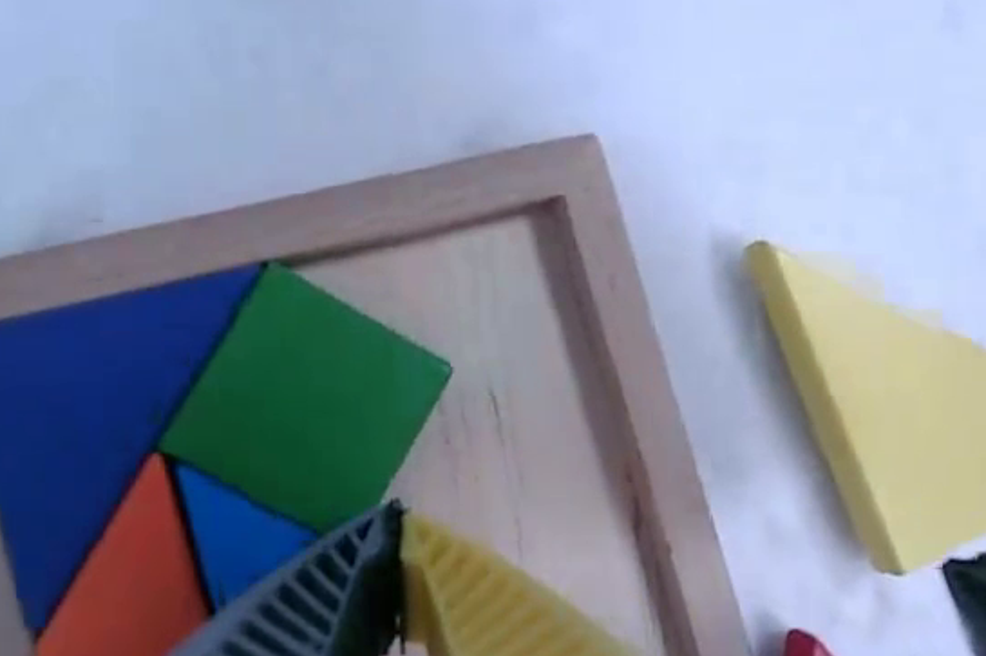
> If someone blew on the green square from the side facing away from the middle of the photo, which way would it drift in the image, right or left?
right
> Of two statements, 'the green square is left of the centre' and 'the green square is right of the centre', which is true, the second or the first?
the first
